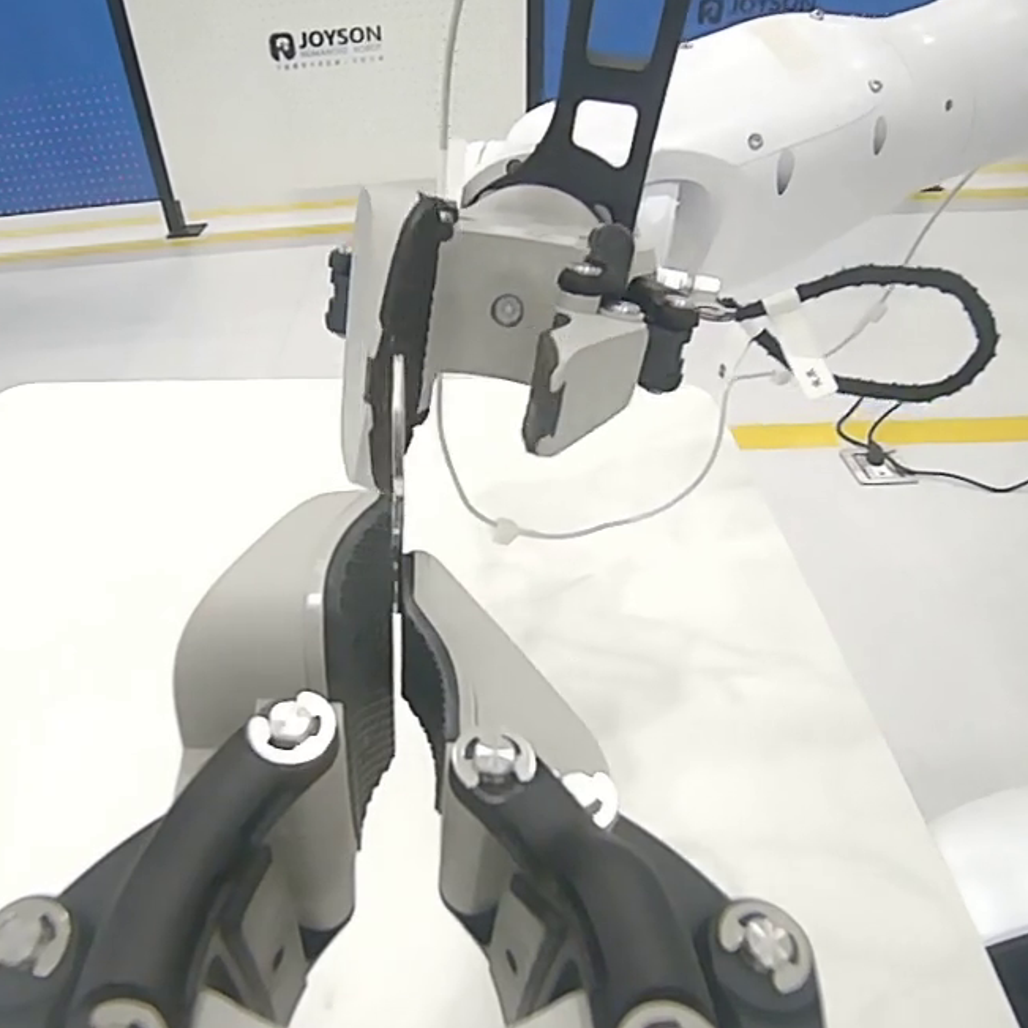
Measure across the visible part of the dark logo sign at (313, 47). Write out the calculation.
True size ≈ 40.3 cm
Edges: (270, 52), (380, 41)
Size in pixels = √((380 - 270)² + (52 - 41)²) = 111 px
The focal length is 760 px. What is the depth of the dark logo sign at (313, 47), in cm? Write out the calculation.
Distance from the camera = focal length × true size / size in pixels = 760 × 40.3 / 111 = 275.9 cm
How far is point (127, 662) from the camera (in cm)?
40.3
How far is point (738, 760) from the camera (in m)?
0.346
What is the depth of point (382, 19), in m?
2.611
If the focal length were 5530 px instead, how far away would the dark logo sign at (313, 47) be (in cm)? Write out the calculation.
Distance from the camera = focal length × true size / size in pixels = 5530 × 40.3 / 111 = 2007.7 cm
